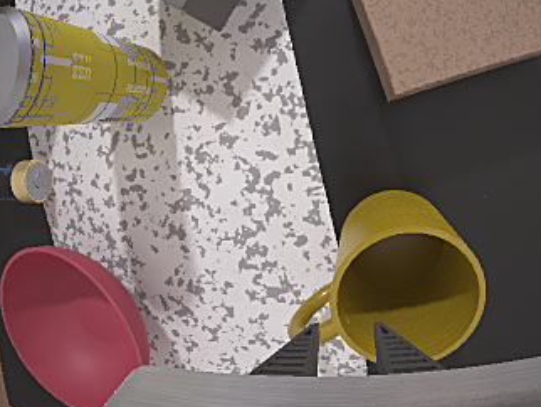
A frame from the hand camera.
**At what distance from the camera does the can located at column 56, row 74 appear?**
153 millimetres

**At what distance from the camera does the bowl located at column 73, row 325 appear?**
317 millimetres

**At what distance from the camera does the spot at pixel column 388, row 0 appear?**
169 millimetres

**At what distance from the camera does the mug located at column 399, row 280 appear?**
247 millimetres

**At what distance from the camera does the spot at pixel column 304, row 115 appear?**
244 millimetres

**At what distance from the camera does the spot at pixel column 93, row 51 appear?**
177 millimetres

